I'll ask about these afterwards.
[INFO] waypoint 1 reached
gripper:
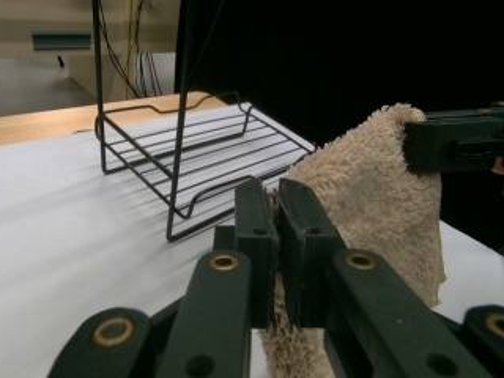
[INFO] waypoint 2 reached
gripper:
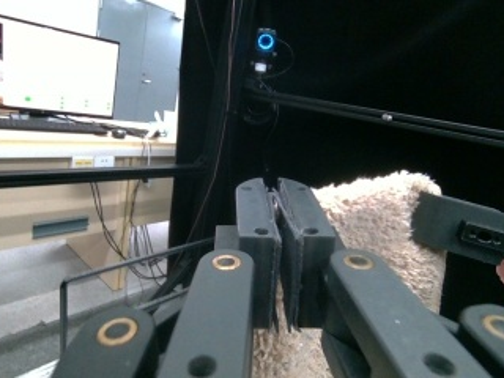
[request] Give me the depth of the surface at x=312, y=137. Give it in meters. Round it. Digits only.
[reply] 1.23
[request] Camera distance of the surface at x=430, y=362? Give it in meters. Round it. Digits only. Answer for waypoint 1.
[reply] 0.05
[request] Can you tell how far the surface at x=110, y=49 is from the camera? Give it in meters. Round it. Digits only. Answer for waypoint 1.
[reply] 1.39
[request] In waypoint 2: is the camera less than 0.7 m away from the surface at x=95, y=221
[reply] no
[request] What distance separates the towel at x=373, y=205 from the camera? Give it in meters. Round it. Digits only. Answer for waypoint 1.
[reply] 0.17
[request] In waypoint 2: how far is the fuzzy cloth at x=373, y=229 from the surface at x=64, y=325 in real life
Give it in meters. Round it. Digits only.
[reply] 0.20
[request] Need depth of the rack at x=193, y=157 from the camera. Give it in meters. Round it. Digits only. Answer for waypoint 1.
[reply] 0.38
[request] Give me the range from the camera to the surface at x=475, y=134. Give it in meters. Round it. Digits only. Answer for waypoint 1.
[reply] 0.16
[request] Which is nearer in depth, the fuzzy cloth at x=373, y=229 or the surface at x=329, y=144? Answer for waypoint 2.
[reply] fuzzy cloth at x=373, y=229
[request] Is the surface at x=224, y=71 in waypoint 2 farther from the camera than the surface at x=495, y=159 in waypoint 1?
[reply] yes
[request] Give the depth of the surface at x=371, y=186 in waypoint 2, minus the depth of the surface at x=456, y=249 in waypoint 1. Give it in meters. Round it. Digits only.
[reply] -0.20
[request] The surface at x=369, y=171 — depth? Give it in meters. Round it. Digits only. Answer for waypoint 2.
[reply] 1.10
